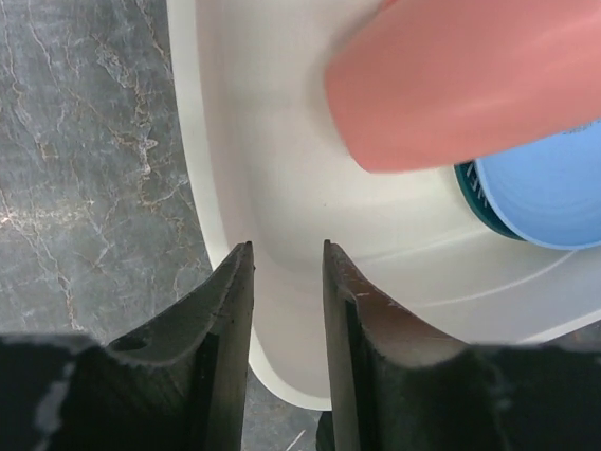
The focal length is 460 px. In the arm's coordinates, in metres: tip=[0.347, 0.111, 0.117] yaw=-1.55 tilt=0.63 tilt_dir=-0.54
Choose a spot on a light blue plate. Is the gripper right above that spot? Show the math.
Light blue plate: at (581, 184)
Where the gripper would land: (220, 173)
Gap right in the picture ≈ 0.246 m
Gap up in the picture ≈ -0.031 m
Picture right, in the arm's axes = (cos(yaw), sin(yaw)) = (cos(-1.55), sin(-1.55)) = (0.021, -1.000)
Picture up, in the arm's axes = (-sin(yaw), cos(yaw)) = (1.000, 0.021)
Move = gap right · picture right + gap up · picture up = 0.246 · (0.021, -1.000) + (-0.031) · (1.000, 0.021) = (-0.026, -0.247) m
New position = tip + move = (0.347, 0.111) + (-0.026, -0.247) = (0.321, -0.136) m
Length of the move = √((-0.026)² + (-0.247)²) = 0.248 m
Lined up (within 0.02 m)? 0.248 ≥ 0.02, so no
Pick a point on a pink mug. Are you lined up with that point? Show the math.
Pink mug: at (481, 65)
Where the gripper would land: (220, 173)
Gap right in the picture ≈ 0.080 m
Gap up in the picture ≈ 0.057 m
Picture right, in the arm's axes = (cos(yaw), sin(yaw)) = (cos(-1.55), sin(-1.55)) = (0.021, -1.000)
Picture up, in the arm's axes = (-sin(yaw), cos(yaw)) = (1.000, 0.021)
Move = gap right · picture right + gap up · picture up = 0.080 · (0.021, -1.000) + 0.057 · (1.000, 0.021) = (0.059, -0.079) m
New position = tip + move = (0.347, 0.111) + (0.059, -0.079) = (0.406, 0.032) m
Length of the move = √(0.059² + (-0.079)²) = 0.099 m
Lined up (within 0.02 m)? 0.099 ≥ 0.02, so no
